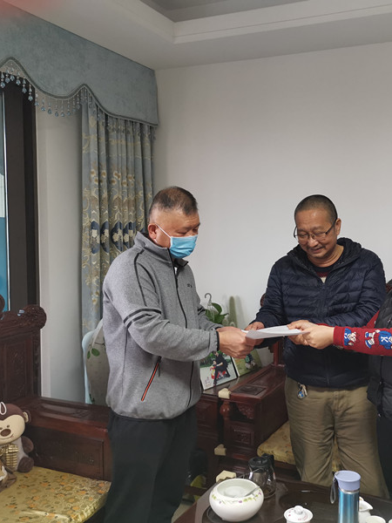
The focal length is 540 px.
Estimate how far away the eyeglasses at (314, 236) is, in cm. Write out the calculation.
Edge pixels: (293, 232), (334, 228)
Real size ≈ 15.2 cm
Apparent size = √((334 − 293)² + (232 − 228)²) = 41 px
Distance from the camera = focal length × real size / apparent size = 540 × 15.2 / 41 = 200.2 cm
